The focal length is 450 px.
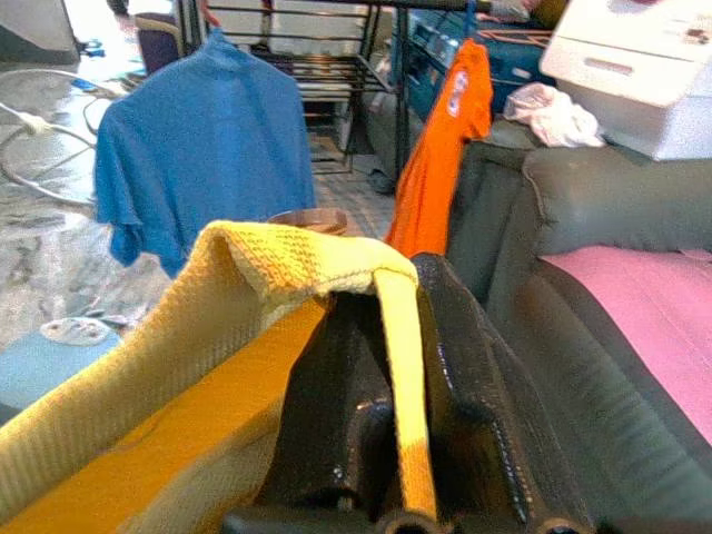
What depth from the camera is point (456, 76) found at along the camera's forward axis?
80.3 cm

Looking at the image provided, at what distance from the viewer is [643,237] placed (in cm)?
94.4

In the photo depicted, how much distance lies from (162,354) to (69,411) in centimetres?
1.8

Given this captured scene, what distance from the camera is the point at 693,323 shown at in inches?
31.20

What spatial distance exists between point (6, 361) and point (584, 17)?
1.548 meters

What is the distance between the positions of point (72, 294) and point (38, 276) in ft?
0.487

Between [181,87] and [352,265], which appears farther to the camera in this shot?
[181,87]

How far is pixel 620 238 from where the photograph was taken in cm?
92.8

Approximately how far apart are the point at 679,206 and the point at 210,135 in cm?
94.6

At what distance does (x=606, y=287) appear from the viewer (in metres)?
0.816

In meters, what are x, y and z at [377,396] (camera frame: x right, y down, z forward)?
(0.003, 0.018, 0.058)

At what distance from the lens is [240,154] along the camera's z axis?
77.6cm

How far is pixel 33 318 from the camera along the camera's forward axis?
1.226 m

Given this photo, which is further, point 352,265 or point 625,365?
point 625,365

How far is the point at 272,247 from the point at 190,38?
130.9 centimetres

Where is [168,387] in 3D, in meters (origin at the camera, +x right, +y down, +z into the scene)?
(-0.030, 0.021, 0.072)

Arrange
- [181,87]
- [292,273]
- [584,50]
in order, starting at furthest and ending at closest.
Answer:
[584,50] → [181,87] → [292,273]

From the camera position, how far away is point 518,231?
1022mm

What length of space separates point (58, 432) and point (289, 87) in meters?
0.855

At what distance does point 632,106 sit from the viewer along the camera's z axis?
0.948 meters

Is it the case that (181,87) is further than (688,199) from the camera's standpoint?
No

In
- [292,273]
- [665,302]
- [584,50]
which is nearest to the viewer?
[292,273]

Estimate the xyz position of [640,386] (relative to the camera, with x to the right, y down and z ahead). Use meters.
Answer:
(0.444, 0.200, 0.701)
